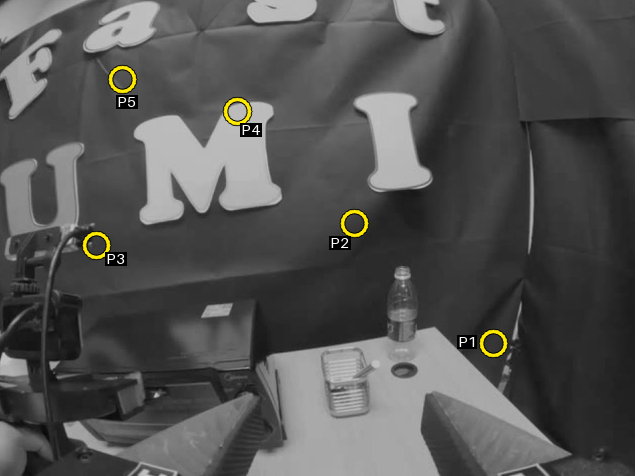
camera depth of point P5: 64.4 cm
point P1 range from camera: 88.2 cm
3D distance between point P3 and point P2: 66.3 cm
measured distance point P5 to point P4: 37.1 cm
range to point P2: 77.7 cm
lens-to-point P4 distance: 72.4 cm
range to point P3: 68.8 cm
